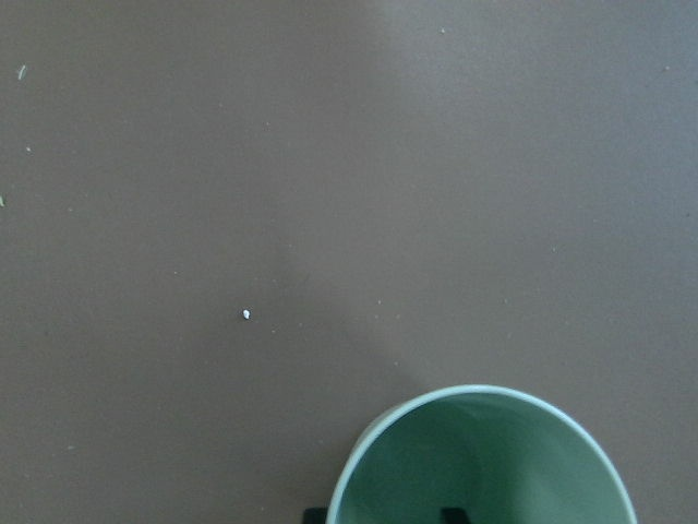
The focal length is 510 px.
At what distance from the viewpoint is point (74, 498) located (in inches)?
7.56

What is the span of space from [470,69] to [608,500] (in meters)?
0.18

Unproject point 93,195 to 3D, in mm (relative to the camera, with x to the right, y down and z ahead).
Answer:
(-109, -29, 216)

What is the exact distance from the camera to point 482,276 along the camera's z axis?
0.715ft

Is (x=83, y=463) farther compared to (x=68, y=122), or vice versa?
(x=68, y=122)

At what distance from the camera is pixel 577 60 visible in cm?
24.1

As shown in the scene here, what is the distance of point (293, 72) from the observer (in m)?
0.23

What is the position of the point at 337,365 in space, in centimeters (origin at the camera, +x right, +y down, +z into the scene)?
(-0.5, 4.1, 20.7)

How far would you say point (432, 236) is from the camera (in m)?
0.22

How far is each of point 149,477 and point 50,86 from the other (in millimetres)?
173

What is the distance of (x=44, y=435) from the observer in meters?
0.20

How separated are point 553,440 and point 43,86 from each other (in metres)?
0.25

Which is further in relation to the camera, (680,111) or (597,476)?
(680,111)

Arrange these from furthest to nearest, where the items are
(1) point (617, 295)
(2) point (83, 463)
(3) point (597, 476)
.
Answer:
(1) point (617, 295) → (2) point (83, 463) → (3) point (597, 476)

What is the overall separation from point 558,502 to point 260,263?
0.455 ft

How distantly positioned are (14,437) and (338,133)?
0.590 feet

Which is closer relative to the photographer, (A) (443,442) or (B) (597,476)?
(B) (597,476)

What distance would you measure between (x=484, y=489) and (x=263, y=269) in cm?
12.3

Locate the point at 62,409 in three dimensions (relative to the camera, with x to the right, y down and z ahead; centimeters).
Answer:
(-11.2, 5.7, 19.8)

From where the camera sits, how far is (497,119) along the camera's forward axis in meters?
0.23

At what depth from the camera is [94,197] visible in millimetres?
215

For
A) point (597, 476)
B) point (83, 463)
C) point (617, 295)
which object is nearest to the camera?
point (597, 476)

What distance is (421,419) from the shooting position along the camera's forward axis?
0.20 m
